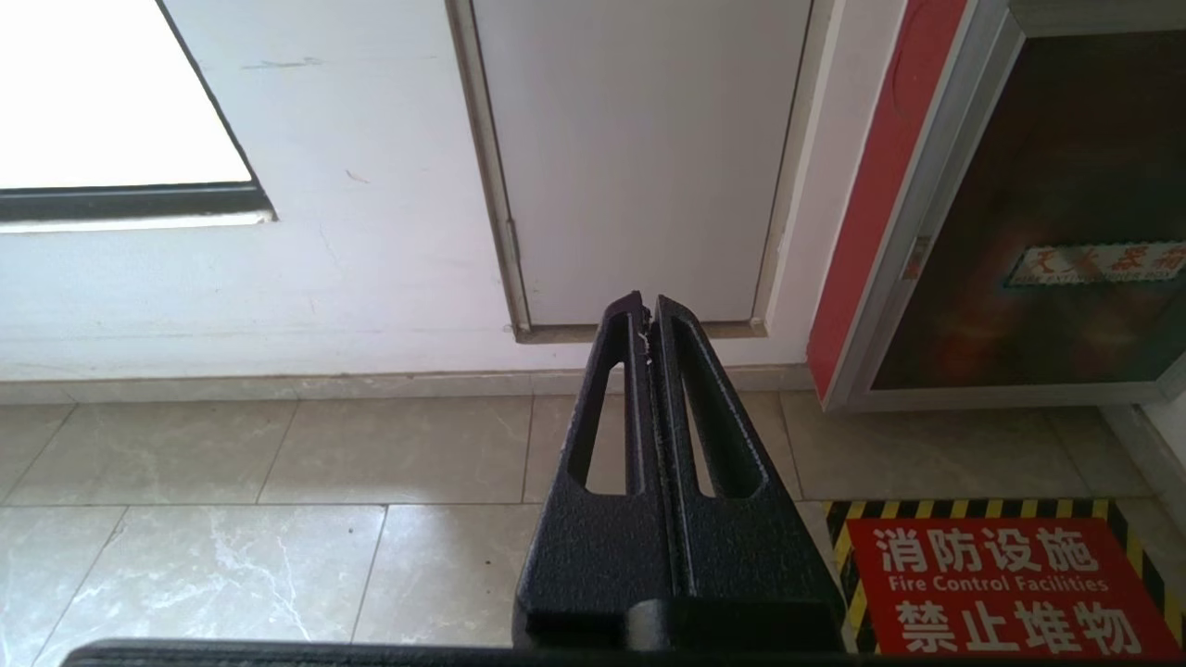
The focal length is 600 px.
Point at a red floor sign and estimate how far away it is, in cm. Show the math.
Position in the image: (1019, 586)
Edge pixels: (864, 585), (1144, 588)
Span in pixels = √((1144 − 864)² + (588 − 585)²) = 280 px
True span ≈ 50.9 cm
Distance from the camera = focal length × true span / span in pixels = 600 × 50.9 / 280 = 109.1 cm
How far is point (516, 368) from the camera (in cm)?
143.0
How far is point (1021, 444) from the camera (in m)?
1.315
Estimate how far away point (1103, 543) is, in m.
1.164
